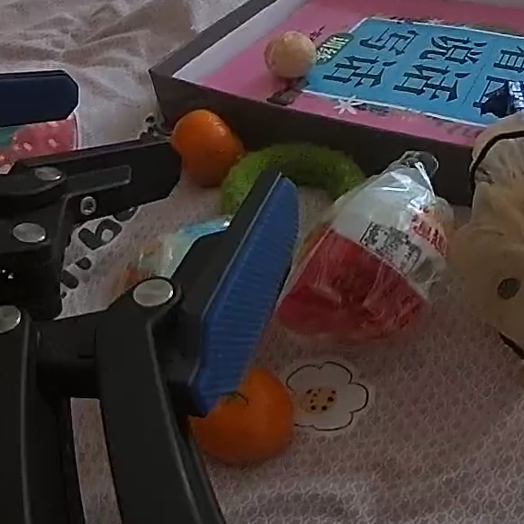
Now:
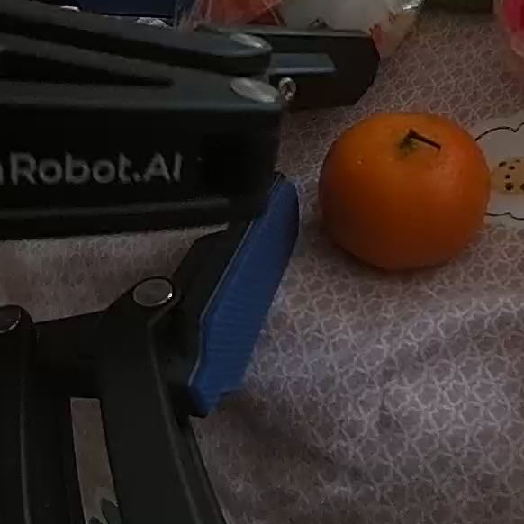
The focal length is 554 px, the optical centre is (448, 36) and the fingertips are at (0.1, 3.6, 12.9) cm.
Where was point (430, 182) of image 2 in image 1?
[245, 419]
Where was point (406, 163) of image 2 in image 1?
[232, 403]
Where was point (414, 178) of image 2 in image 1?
[235, 417]
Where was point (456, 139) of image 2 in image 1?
[266, 387]
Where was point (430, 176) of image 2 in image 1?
[247, 411]
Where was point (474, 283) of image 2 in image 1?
[285, 471]
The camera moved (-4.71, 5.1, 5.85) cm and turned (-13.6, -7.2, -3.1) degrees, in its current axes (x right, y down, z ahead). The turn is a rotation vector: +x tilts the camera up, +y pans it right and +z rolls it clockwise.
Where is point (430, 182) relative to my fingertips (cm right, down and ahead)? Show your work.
In image 1: (245, 419)
Lens distortion: too large to triangulate
Estimated depth ≈ 11.0 cm
Right of the camera = (x − centre x) × depth ÷ focal length = (430 − 448) × 11.0 ÷ 554 = -0.4 cm
Down from the camera = (y − centre y) × depth ÷ focal length = (182 − 36) × 11.0 ÷ 554 = 2.9 cm
From the fingertips = (right, down, depth) − fingertips = (-0.4, 2.9, 11.0) − (0.1, 3.6, 12.9) = (-0.5, -0.7, -1.9) cm
If I closed now, would that point be between the fingertips? maybe
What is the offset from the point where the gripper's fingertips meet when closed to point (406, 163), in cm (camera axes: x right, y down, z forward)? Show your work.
In image 1: (232, 403)
Lens distortion: too large to triangulate
Estimated depth ≈ 11.2 cm
Right of the camera = (x − centre x) × depth ÷ focal length = (406 − 448) × 11.2 ÷ 554 = -0.8 cm
Down from the camera = (y − centre y) × depth ÷ focal length = (163 − 36) × 11.2 ÷ 554 = 2.6 cm
From the fingertips = (right, down, depth) − fingertips = (-0.8, 2.6, 11.2) − (0.1, 3.6, 12.9) = (-0.9, -1.0, -1.7) cm
If I closed now, would that point be between the fingertips? maybe
